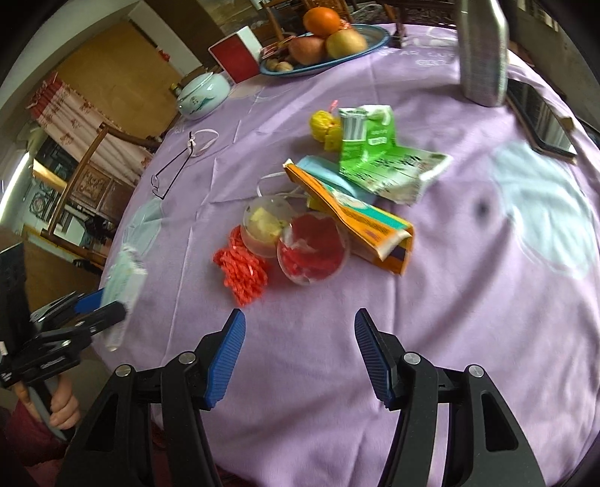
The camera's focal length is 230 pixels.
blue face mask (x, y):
x=330, y=176
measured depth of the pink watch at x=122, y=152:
Not in this picture.
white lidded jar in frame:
True.
